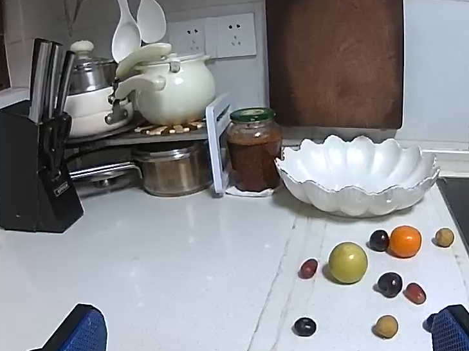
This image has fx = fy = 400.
<question>Would the jar go between two walls 20 centimeters apart? Format: JSON</question>
<answer>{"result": true}</answer>
<question>The knife block vs the leaning cutting board, which is nearer the lens? Format: JSON</question>
<answer>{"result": "knife block"}</answer>
<question>Camera distance of the white scalloped bowl (cm)? Format: JSON</question>
<answer>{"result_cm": 75.7}</answer>
<question>how long the jar is (cm)? Format: JSON</question>
<answer>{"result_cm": 15.4}</answer>
<question>Using depth, how far is the knife block at (33, 168) from the white scalloped bowl at (358, 175) (cm)? Format: JSON</question>
<answer>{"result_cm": 59.6}</answer>
<question>Find the depth of the jar. Report lengths in cm. Format: JSON</question>
<answer>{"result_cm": 70.1}</answer>
